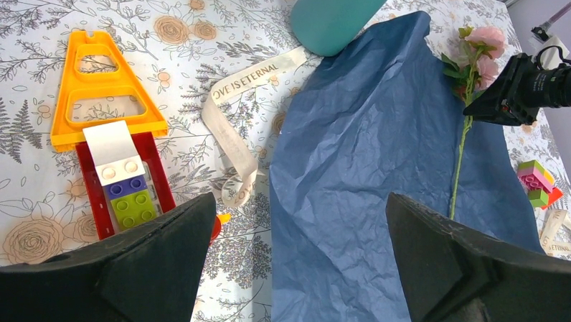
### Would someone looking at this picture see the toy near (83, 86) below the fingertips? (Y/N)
N.

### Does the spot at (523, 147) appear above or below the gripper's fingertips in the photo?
In the photo, the spot at (523, 147) is above the gripper's fingertips.

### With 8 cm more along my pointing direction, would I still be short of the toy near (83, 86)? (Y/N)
Y.

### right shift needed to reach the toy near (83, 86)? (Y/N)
N.

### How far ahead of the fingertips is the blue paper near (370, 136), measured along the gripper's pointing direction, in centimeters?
About 23.5 cm along the axis.

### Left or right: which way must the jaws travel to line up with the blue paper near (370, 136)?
From what I can see, right.

